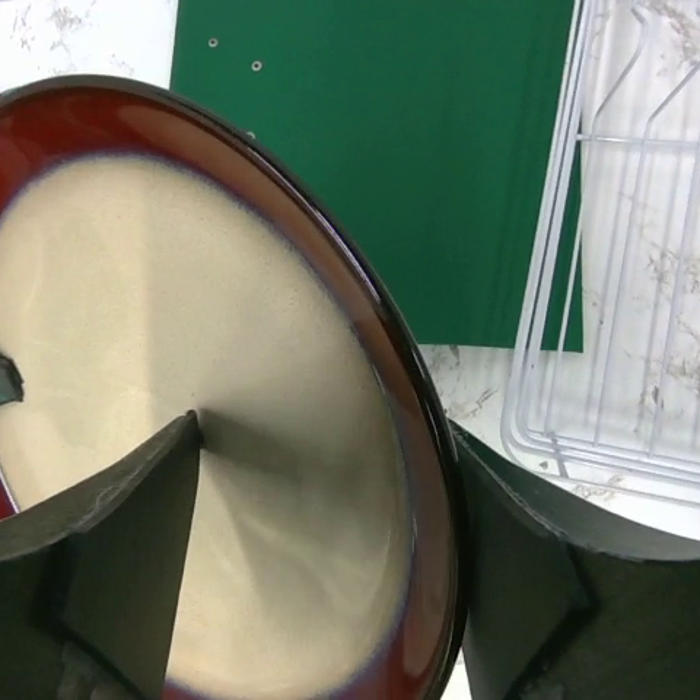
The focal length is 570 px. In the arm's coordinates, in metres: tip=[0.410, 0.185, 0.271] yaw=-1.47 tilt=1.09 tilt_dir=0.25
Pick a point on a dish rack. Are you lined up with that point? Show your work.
Dish rack: pixel (674, 336)
Where the gripper would land if lowered straight down: (313, 430)
Offset right in the image ≈ 0.161 m
Offset up in the image ≈ 0.068 m
Image right, in the arm's axes = (cos(yaw), sin(yaw)) = (cos(-1.47), sin(-1.47)) = (0.101, -0.995)
Image up, in the arm's axes = (-sin(yaw), cos(yaw)) = (0.995, 0.101)
Move = offset right * image right + offset up * image up = 0.161 * (0.101, -0.995) + 0.068 * (0.995, 0.101) = (0.084, -0.153) m
New position = tip + move = (0.410, 0.185) + (0.084, -0.153) = (0.494, 0.032) m
Distance to move = sqrt(0.084^2 + (-0.153)^2) = 0.175 m
Lined up (within 0.02 m)? 0.175 >= 0.02, so no
